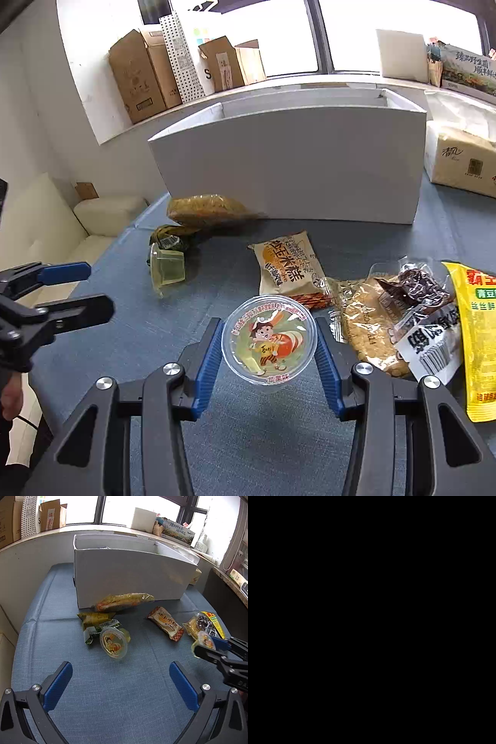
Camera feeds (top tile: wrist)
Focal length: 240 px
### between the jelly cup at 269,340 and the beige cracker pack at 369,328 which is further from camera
the beige cracker pack

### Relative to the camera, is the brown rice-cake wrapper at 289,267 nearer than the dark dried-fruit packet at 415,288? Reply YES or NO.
NO

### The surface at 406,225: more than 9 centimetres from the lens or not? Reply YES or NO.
YES

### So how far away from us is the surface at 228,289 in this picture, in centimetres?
20.3 centimetres

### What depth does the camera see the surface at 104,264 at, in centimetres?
29.4 centimetres

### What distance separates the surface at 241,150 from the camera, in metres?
0.212 metres

